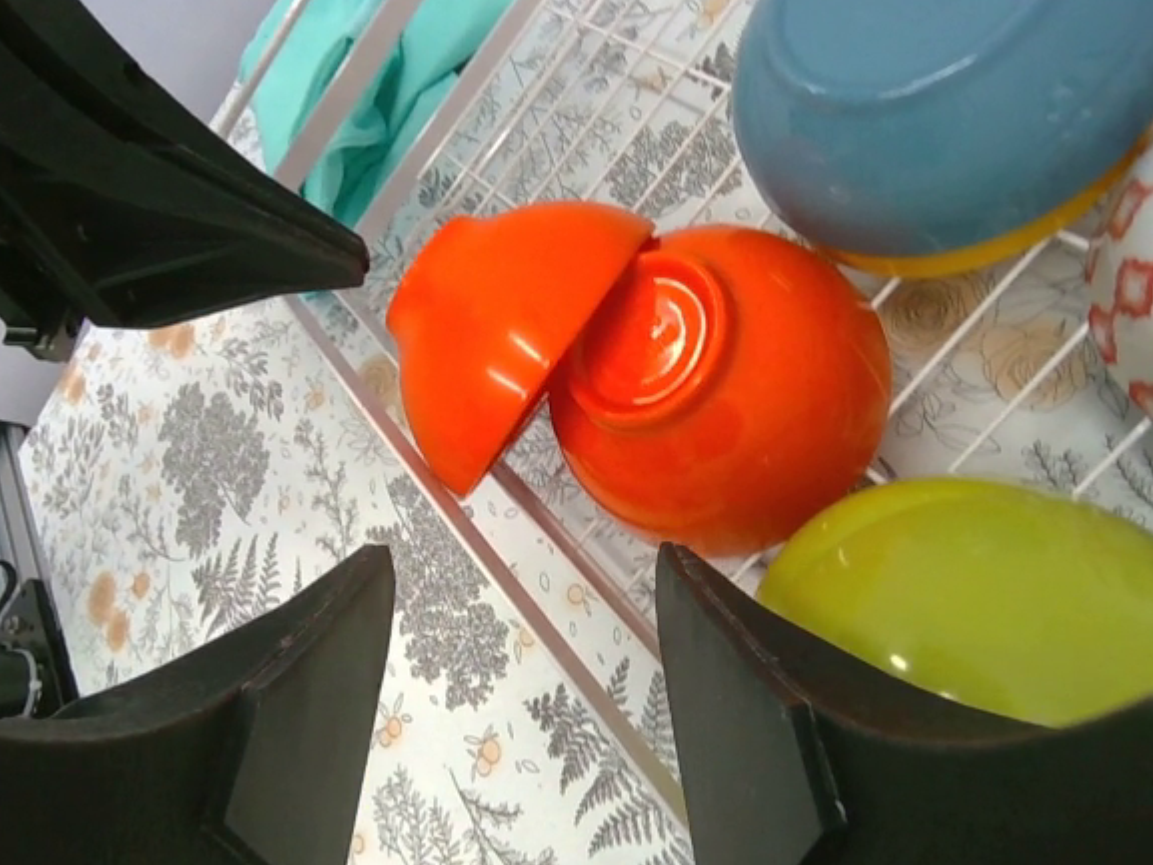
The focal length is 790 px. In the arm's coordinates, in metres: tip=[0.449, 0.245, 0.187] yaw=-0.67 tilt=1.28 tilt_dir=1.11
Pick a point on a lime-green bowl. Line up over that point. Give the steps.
Lime-green bowl: at (1016, 602)
Going straight down, the gripper lands at: (800, 646)
Offset right in the image ≈ 0.076 m
Offset up in the image ≈ -0.007 m, ignoring height (the point only appears above the landing spot because of the viewpoint)
Image right, in the arm's axes = (cos(yaw), sin(yaw)) = (cos(-0.67), sin(-0.67)) = (0.784, -0.621)
Image up, in the arm's axes = (-sin(yaw), cos(yaw)) = (0.621, 0.784)
Move = offset right · image right + offset up · image up = 0.076 · (0.784, -0.621) + (-0.007) · (0.621, 0.784) = (0.055, -0.053) m
Goal = tip + move = (0.449, 0.245) + (0.055, -0.053) = (0.504, 0.192) m
Length of the move = √(0.055² + (-0.053)²) = 0.076 m
Lined up to begin with (within 0.02 m)? 0.076 ≥ 0.02, so no
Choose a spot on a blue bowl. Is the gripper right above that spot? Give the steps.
Blue bowl: at (932, 122)
Going straight down, the gripper lands at: (800, 646)
Offset right in the image ≈ 0.079 m
Offset up in the image ≈ 0.107 m
Image right, in the arm's axes = (cos(yaw), sin(yaw)) = (cos(-0.67), sin(-0.67)) = (0.784, -0.621)
Image up, in the arm's axes = (-sin(yaw), cos(yaw)) = (0.621, 0.784)
Move = offset right · image right + offset up · image up = 0.079 · (0.784, -0.621) + 0.107 · (0.621, 0.784) = (0.128, 0.035) m
Goal = tip + move = (0.449, 0.245) + (0.128, 0.035) = (0.577, 0.280) m
Length of the move = √(0.128² + 0.035²) = 0.133 m
Lined up (within 0.02 m)? 0.133 ≥ 0.02, so no
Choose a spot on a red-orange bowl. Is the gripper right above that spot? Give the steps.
Red-orange bowl: at (718, 402)
Going straight down, the gripper lands at: (800, 646)
Offset right in the image ≈ 0.016 m, ignoring height (the point only appears left of the landing spot because of the viewpoint)
Offset up in the image ≈ 0.054 m
Image right, in the arm's axes = (cos(yaw), sin(yaw)) = (cos(-0.67), sin(-0.67)) = (0.784, -0.621)
Image up, in the arm's axes = (-sin(yaw), cos(yaw)) = (0.621, 0.784)
Move = offset right · image right + offset up · image up = 0.016 · (0.784, -0.621) + 0.054 · (0.621, 0.784) = (0.046, 0.032) m
Goal = tip + move = (0.449, 0.245) + (0.046, 0.032) = (0.495, 0.277) m
Length of the move = √(0.046² + 0.032²) = 0.056 m
Lined up (within 0.02 m)? 0.056 ≥ 0.02, so no
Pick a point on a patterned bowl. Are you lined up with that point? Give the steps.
Patterned bowl: at (1126, 268)
Going straight down, the gripper lands at: (800, 646)
Offset right in the image ≈ 0.110 m
Offset up in the image ≈ 0.073 m
Image right, in the arm's axes = (cos(yaw), sin(yaw)) = (cos(-0.67), sin(-0.67)) = (0.784, -0.621)
Image up, in the arm's axes = (-sin(yaw), cos(yaw)) = (0.621, 0.784)
Move = offset right · image right + offset up · image up = 0.110 · (0.784, -0.621) + 0.073 · (0.621, 0.784) = (0.132, -0.011) m
Goal = tip + move = (0.449, 0.245) + (0.132, -0.011) = (0.581, 0.234) m
Length of the move = √(0.132² + (-0.011)²) = 0.132 m
Lined up (within 0.02 m)? 0.132 ≥ 0.02, so no
